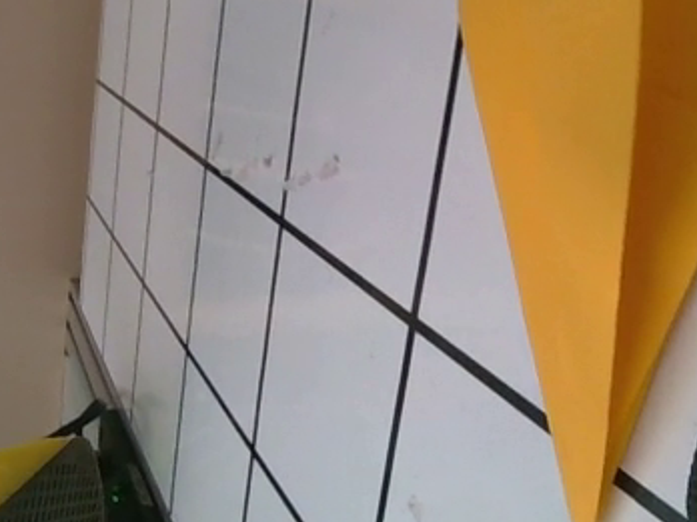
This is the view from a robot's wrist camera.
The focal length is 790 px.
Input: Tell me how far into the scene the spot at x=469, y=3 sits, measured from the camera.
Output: 199 mm
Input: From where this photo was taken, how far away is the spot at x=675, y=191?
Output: 141 mm
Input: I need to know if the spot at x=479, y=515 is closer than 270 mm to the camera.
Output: Yes
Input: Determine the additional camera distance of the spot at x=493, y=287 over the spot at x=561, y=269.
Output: 31 mm
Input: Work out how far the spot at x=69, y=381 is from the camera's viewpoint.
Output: 762 mm
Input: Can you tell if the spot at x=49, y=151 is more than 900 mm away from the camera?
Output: No
